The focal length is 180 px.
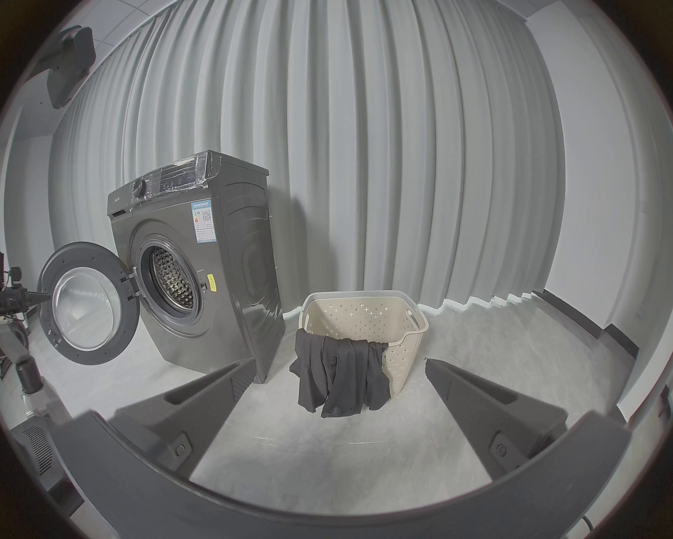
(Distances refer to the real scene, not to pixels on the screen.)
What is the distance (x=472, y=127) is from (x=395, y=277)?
1042 mm

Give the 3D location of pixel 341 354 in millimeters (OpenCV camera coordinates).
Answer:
(12, 219, 440)

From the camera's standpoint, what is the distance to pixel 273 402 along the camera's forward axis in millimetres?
585

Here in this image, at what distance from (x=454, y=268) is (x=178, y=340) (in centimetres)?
155.4

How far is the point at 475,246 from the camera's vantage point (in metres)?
0.99

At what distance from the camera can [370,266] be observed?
3.503 ft

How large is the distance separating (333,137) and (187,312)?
107.7cm

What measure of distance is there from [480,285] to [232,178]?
1551 millimetres

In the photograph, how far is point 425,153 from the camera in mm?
797

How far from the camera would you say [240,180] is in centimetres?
51.4

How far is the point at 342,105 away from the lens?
73.6 cm

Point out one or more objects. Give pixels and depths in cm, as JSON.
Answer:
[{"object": "hanging garment", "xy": [339, 372], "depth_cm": 44.0}, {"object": "basket", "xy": [372, 323], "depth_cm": 73.7}]

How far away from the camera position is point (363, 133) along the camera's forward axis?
2.581 feet

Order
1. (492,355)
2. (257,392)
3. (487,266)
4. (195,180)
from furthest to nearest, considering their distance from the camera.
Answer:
(487,266) → (492,355) → (257,392) → (195,180)

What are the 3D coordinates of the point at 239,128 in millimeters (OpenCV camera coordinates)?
(-521, -749, 750)

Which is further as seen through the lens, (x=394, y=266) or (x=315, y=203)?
(x=394, y=266)

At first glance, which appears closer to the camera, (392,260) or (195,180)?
(195,180)

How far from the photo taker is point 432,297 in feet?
3.63
